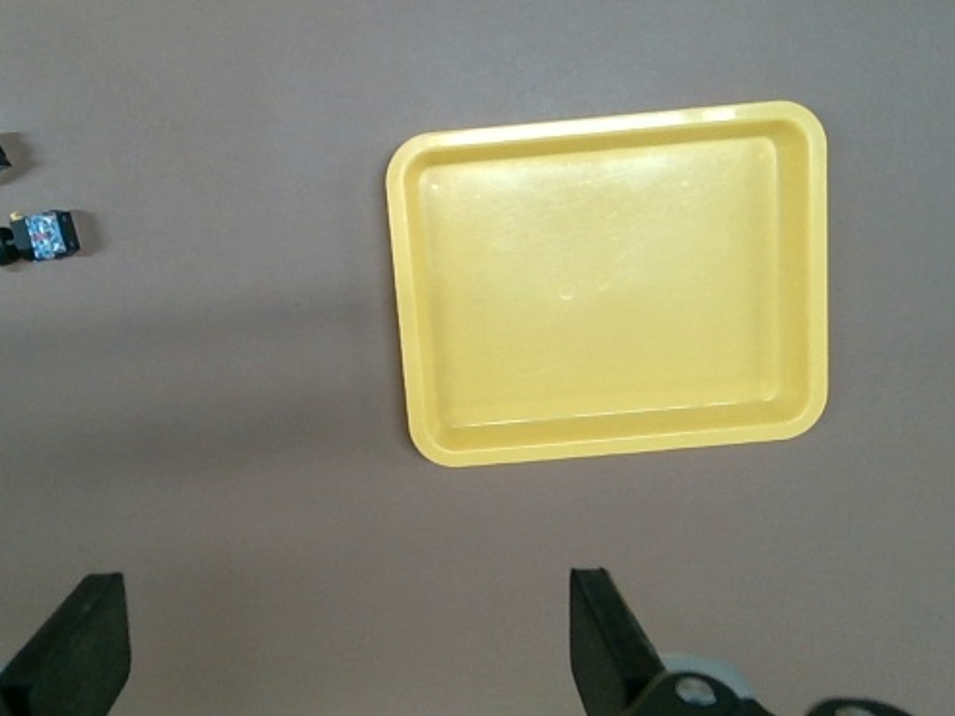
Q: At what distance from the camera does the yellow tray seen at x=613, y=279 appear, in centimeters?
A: 61.0 cm, roughly.
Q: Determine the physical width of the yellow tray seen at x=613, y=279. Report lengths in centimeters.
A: 33.3 cm wide.
